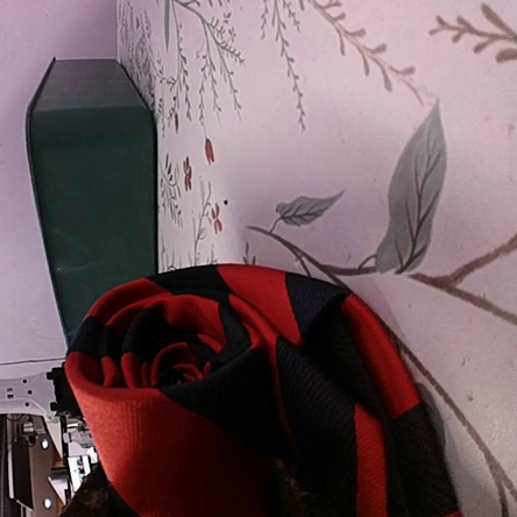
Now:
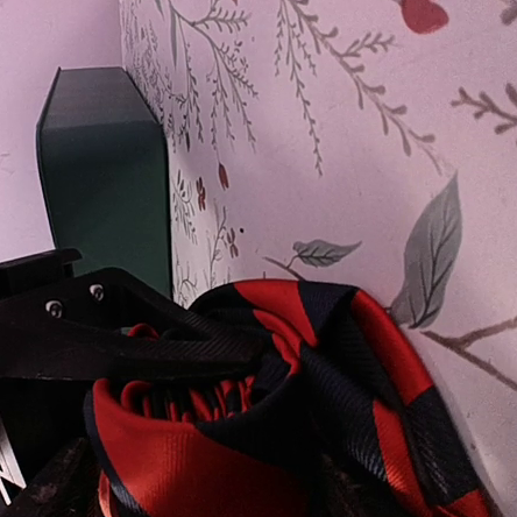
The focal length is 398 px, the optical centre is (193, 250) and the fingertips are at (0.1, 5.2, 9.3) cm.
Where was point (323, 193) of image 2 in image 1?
[306, 148]
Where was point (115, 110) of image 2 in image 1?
[107, 96]
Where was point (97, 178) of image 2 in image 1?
[85, 161]
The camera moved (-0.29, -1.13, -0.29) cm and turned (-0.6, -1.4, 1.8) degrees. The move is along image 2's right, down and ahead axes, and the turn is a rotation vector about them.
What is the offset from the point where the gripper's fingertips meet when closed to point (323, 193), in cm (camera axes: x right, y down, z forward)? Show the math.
In image 1: (306, 148)
Lens distortion: small
Without the rotation = (306, 148) rotated by (0.6, 1.4, -1.8) degrees = (314, 139)
Shift in y = 139 - 193 = -54 px
Pixels from centre = 139 - 250 = -111 px
Depth = (focal length * move down - pixels from centre * move ahead) / shift = (398 * (-1.13) - (-111) * (-0.29)) / (-54) = (-449.74 - 32.19) / (-54) = -481.93 / (-54) = 8.9 cm
Right of the camera: about 3.1 cm
Down from the camera: about -1.3 cm
From the fingertips = (right, down, depth) - fingertips = (3.1, -1.3, 8.9) - (0.1, 5.2, 9.3) = (3.0, -6.5, -0.4) cm
Between the fingers? no
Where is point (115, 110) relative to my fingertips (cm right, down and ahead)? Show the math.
In image 1: (107, 96)
Lens distortion: too large to triangulate
Estimated depth: about 27.6 cm
Right of the camera: about -5.7 cm
Down from the camera: about -10.3 cm
From the fingertips = (right, down, depth) - fingertips = (-5.7, -10.3, 27.6) - (0.1, 5.2, 9.3) = (-5.8, -15.5, 18.3) cm
Between the fingers? no
